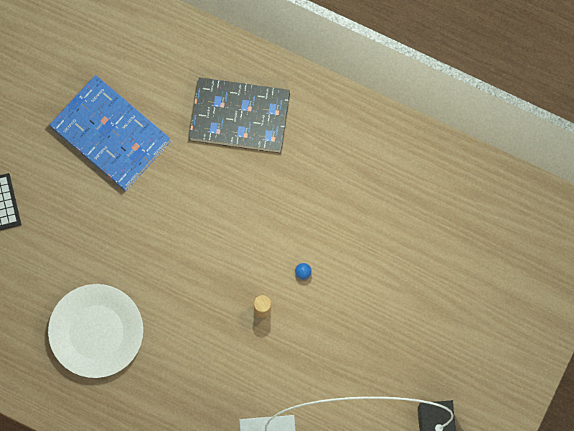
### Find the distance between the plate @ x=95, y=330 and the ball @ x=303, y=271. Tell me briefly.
My estimate is 1.7 ft.

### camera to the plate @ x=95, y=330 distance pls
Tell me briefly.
Around 17.4 ft.

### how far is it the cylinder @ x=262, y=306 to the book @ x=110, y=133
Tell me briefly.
Approximately 1.9 ft.

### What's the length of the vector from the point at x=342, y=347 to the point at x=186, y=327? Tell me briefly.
1.2 ft or so.

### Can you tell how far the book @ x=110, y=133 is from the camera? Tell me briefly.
I'd estimate 17.7 ft.

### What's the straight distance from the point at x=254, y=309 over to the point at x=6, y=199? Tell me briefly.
I get 2.1 ft.

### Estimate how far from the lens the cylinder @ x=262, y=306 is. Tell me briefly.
That's 17.2 ft.

